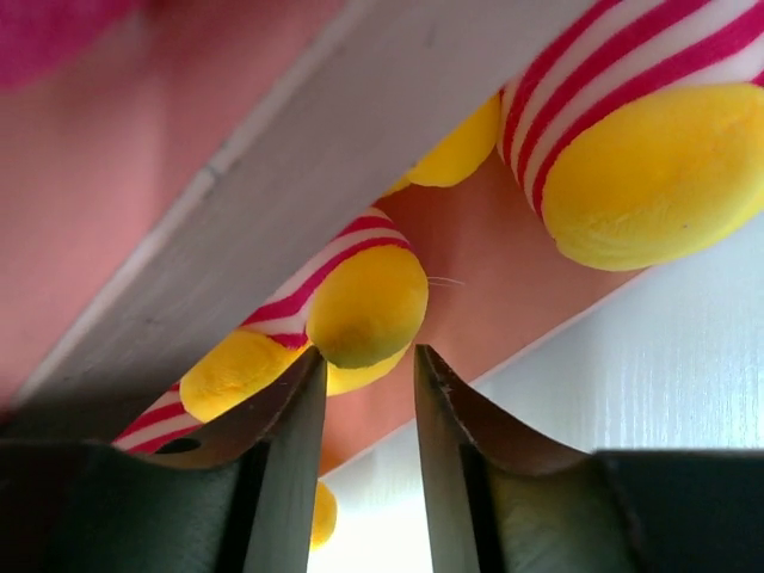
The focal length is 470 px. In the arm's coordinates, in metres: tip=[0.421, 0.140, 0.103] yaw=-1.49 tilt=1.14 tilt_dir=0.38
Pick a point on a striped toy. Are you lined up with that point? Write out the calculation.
Striped toy: pixel (629, 50)
Going straight down, the gripper lands at: (370, 353)
Offset right in the image ≈ 0.081 m
Offset up in the image ≈ 0.062 m
Image right, in the arm's axes = (cos(yaw), sin(yaw)) = (cos(-1.49), sin(-1.49)) = (0.081, -0.997)
Image up, in the arm's axes = (-sin(yaw), cos(yaw)) = (0.997, 0.081)
Move = offset right × image right + offset up × image up = 0.081 × (0.081, -0.997) + 0.062 × (0.997, 0.081) = (0.068, -0.076) m
Goal = tip + move = (0.421, 0.140) + (0.068, -0.076) = (0.489, 0.064) m
Distance to move = √(0.068² + (-0.076)²) = 0.102 m
Lined up (within 0.02 m)? 0.102 ≥ 0.02, so no
